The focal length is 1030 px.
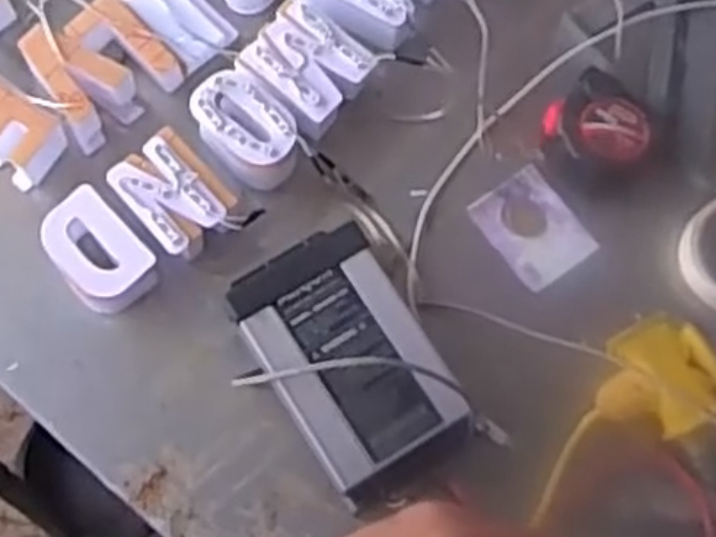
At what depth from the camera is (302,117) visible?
77.4cm

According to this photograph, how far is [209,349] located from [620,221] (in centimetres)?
33.0

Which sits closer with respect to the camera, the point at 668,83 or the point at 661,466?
the point at 661,466

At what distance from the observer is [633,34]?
84.8cm

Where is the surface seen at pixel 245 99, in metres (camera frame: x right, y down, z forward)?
(-0.084, -0.127, 0.772)

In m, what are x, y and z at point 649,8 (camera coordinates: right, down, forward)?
(0.234, -0.210, 0.863)

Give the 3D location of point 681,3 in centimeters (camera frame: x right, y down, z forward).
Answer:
(25.8, -21.3, 85.9)

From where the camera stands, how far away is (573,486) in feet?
2.462

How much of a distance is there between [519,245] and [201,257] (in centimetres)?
24.1

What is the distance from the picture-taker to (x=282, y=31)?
2.576 feet

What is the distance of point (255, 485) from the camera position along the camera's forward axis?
29.20 inches

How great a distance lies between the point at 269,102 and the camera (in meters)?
0.771

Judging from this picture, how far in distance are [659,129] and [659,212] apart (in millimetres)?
67

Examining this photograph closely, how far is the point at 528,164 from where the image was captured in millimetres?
818

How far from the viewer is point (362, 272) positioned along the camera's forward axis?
0.743 metres

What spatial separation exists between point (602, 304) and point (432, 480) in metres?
0.191

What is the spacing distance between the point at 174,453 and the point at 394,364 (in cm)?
17.4

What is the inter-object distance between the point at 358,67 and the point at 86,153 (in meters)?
0.221

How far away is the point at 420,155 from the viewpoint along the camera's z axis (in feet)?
2.676

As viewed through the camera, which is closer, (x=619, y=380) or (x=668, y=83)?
(x=619, y=380)
